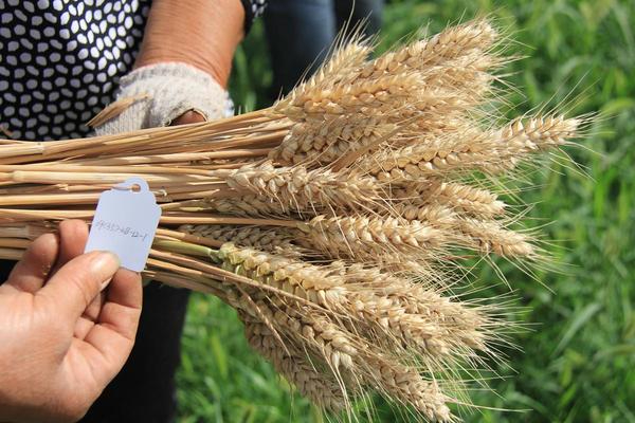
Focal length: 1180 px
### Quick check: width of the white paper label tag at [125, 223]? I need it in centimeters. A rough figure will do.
4 centimetres

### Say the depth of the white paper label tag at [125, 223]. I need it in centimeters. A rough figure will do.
66 centimetres

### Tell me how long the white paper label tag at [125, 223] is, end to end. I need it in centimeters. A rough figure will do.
5 centimetres

